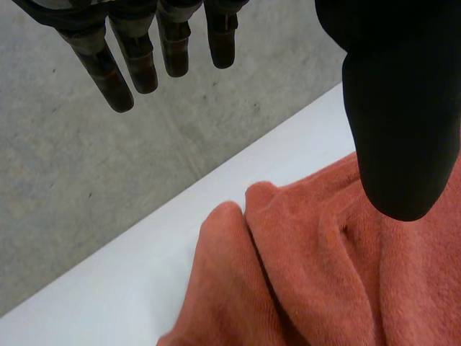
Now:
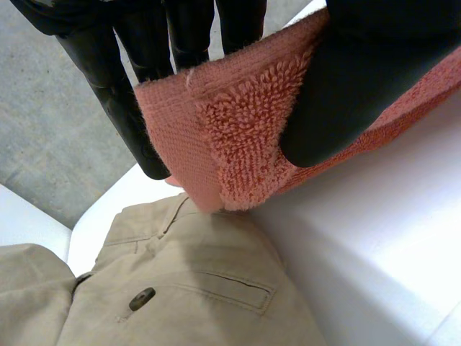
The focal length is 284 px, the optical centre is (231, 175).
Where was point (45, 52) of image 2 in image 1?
out of view
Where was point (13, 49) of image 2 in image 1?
out of view
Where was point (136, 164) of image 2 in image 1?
[34, 296]
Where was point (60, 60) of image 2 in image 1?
out of view
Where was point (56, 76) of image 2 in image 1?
out of view
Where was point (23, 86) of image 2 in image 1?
out of view
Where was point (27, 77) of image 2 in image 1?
out of view
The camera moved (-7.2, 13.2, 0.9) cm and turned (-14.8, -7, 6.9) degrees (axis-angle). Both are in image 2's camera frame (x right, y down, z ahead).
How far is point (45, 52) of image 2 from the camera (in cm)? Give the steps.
In image 1: out of view, so can't triangulate
Depth ~ 46.8 cm
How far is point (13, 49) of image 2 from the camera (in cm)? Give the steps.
In image 1: out of view, so can't triangulate
Depth ~ 45.0 cm
